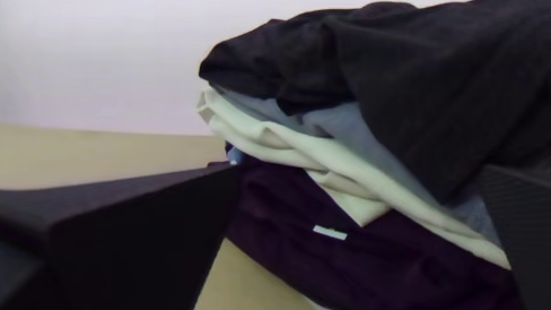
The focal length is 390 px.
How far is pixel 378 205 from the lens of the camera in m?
0.22

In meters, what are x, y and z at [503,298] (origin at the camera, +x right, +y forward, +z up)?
(0.102, 0.155, -0.075)

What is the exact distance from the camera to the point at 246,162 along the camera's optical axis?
0.35 metres

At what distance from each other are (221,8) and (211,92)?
0.32 meters

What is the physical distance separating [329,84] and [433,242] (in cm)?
11.2

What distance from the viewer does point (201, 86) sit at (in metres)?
0.68

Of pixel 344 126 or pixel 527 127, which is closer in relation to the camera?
pixel 527 127

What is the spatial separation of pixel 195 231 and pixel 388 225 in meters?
0.15

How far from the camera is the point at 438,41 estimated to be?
0.557 ft

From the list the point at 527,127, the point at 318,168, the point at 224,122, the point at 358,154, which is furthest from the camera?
the point at 224,122

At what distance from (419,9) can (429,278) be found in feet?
0.50

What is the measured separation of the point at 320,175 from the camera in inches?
9.85

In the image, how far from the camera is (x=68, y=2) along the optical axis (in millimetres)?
653

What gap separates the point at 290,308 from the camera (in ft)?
0.86

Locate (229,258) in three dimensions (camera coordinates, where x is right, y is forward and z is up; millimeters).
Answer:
(-41, 319, -87)

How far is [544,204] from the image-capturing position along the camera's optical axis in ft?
0.22

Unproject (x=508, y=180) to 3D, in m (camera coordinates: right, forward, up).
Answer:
(0.057, 0.084, -0.008)

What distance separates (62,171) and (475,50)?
50.1 centimetres

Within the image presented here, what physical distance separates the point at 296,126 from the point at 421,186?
11.2 centimetres

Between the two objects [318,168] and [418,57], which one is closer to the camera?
[418,57]

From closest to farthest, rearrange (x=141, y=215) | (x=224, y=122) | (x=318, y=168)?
(x=141, y=215) < (x=318, y=168) < (x=224, y=122)

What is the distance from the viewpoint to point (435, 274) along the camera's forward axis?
17.6cm

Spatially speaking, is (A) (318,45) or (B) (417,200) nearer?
(B) (417,200)
